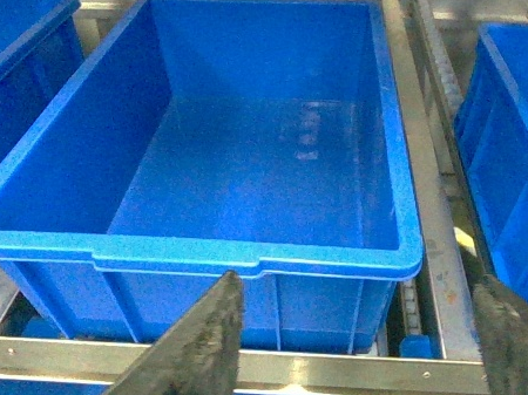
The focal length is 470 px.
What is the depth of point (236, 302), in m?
0.091
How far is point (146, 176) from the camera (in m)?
0.621
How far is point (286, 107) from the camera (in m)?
0.763
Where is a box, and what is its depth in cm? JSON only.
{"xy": [255, 178], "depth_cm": 62.8}
